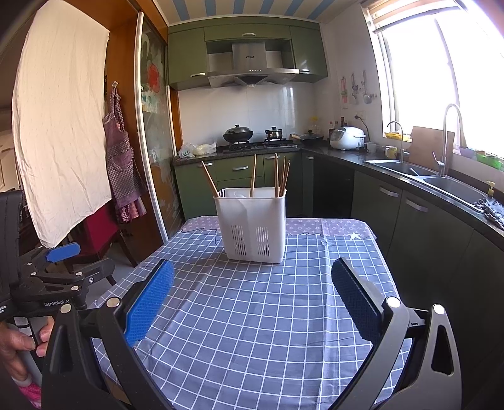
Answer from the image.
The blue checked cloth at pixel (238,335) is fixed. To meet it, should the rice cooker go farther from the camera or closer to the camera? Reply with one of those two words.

Closer.

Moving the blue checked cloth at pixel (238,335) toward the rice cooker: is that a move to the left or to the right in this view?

Right.

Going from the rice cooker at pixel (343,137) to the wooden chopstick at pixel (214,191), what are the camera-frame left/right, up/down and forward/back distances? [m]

Left by 0.875 m, down by 0.574 m, back by 1.066 m.

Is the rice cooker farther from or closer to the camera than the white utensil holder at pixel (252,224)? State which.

Farther.

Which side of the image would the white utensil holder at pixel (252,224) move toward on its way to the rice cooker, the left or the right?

Right.

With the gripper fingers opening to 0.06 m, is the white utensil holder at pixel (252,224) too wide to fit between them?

Yes.

